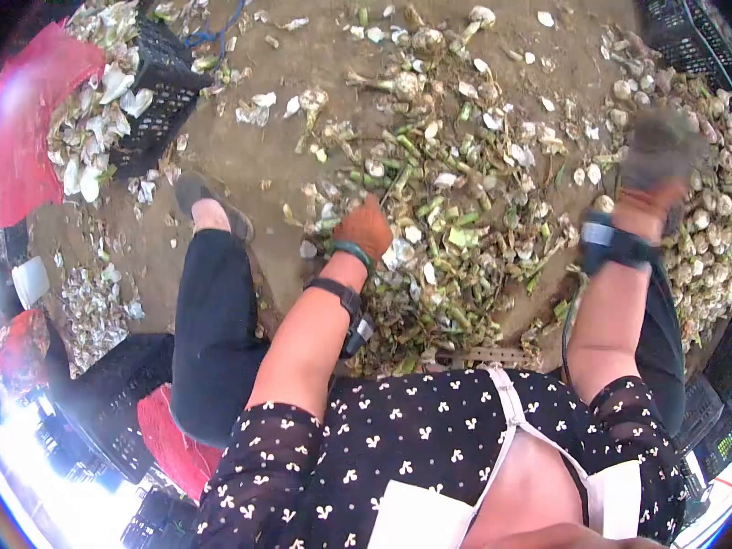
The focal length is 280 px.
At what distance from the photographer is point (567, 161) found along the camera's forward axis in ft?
1.29

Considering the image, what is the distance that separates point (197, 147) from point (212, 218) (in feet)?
0.66

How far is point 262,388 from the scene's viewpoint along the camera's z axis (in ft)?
0.77

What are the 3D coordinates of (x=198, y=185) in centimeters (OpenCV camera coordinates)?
(-37.6, -19.7, 52.6)

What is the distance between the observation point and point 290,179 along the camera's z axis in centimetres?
48.9

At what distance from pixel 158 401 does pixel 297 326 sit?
0.39 m

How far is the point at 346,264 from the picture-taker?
380mm

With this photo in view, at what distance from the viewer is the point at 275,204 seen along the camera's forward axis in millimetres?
513

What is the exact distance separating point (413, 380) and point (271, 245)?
17.32 inches

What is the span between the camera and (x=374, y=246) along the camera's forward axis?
1.331ft

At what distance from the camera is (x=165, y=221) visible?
563 mm

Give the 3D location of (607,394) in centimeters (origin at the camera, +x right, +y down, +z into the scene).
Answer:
(21.7, 11.0, 16.6)

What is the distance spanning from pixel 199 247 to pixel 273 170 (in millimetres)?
199

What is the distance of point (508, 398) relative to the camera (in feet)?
0.61

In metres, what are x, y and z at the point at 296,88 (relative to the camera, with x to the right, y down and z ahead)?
(-0.131, -0.339, 0.422)

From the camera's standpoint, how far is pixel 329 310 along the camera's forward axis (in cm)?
31.1
